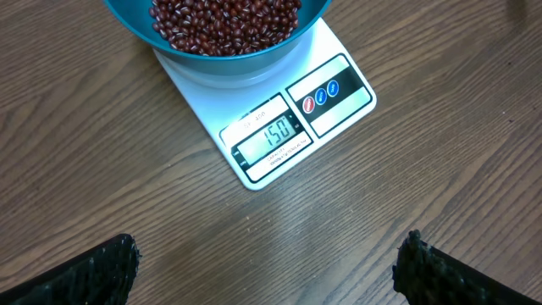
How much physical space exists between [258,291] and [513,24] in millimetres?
393

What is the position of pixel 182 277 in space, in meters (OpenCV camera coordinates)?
(-0.079, 0.109, 0.240)

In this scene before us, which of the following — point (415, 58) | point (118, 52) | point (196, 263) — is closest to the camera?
point (196, 263)

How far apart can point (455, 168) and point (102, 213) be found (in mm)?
339

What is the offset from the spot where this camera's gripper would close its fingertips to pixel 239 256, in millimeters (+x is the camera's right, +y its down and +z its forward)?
(-29, 59, 151)

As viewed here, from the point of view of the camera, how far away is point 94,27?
0.892 ft

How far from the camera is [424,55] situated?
29.2 centimetres

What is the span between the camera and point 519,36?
30.4 cm

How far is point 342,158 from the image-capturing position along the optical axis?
26.8 centimetres

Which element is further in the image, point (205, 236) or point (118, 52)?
point (118, 52)

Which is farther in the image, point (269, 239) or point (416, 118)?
point (416, 118)

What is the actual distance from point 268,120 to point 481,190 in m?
0.225

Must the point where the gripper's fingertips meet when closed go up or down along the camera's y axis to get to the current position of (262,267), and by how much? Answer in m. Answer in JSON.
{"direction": "down", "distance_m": 0.069}

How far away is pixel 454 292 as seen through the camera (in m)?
0.069

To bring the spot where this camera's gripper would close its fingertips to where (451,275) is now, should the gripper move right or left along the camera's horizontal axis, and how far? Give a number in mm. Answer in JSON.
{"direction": "right", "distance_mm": 47}

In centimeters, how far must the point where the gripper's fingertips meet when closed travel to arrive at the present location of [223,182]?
16.7

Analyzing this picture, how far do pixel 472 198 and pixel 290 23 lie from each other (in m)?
0.244

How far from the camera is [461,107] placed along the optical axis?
28.5cm

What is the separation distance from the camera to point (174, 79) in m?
0.244

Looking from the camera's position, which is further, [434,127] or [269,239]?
[434,127]

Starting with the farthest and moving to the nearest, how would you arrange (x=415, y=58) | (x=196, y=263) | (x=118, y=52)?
(x=415, y=58) → (x=118, y=52) → (x=196, y=263)

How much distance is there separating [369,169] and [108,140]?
0.249 metres

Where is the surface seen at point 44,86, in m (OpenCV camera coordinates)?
(-0.217, -0.063, 0.259)

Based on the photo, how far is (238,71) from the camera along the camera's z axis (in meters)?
0.210

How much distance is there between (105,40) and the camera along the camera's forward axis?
270 millimetres

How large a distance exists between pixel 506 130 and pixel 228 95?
0.946ft

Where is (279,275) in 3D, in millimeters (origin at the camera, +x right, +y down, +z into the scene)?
(6, 110, 247)
